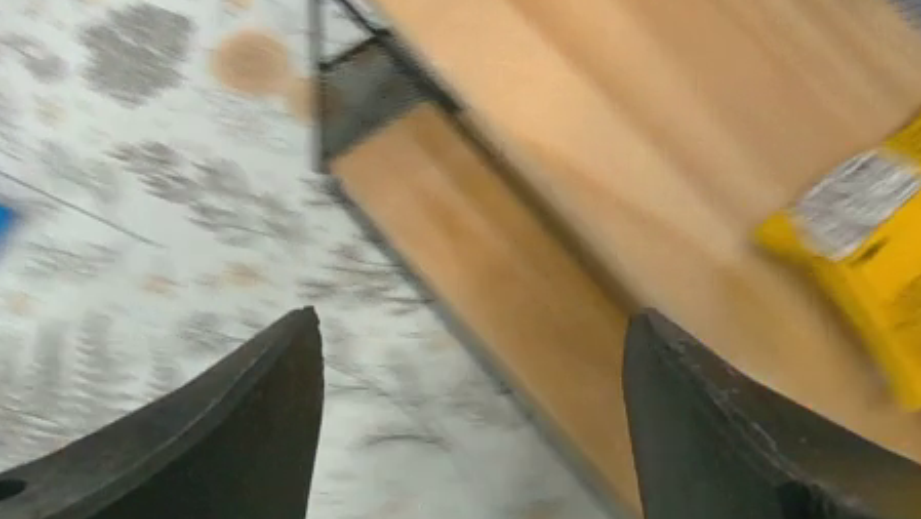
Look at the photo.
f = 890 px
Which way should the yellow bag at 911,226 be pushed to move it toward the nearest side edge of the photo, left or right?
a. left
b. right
b
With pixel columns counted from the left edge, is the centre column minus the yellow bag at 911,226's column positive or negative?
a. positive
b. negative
b
